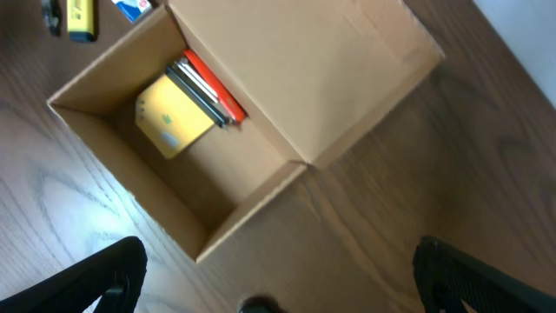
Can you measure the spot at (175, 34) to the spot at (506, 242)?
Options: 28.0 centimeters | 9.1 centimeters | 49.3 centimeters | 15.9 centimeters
49.3 centimeters
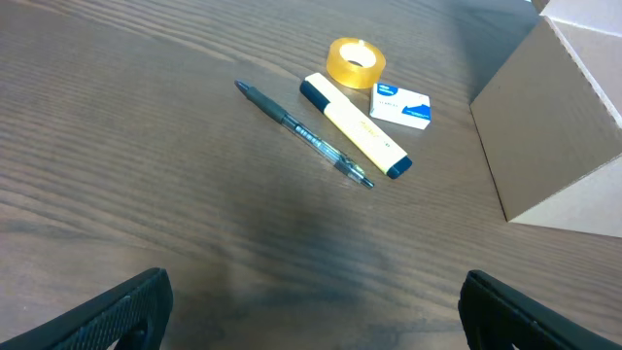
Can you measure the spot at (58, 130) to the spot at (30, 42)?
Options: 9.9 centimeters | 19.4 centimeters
9.9 centimeters
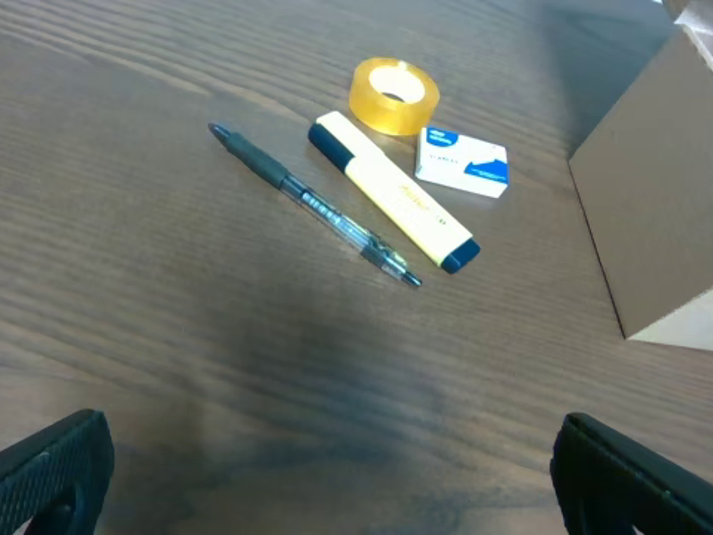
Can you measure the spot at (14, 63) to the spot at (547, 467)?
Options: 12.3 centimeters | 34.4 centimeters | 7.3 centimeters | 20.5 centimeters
34.4 centimeters
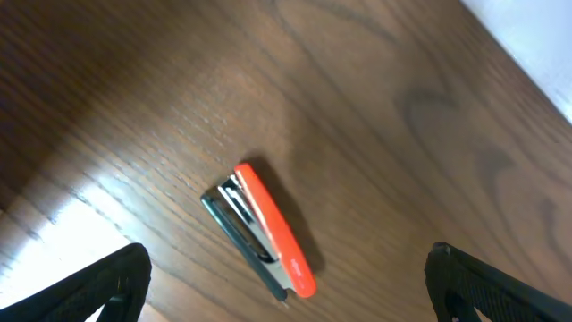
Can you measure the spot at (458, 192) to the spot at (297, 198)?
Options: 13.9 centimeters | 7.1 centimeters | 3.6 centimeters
13.9 centimeters
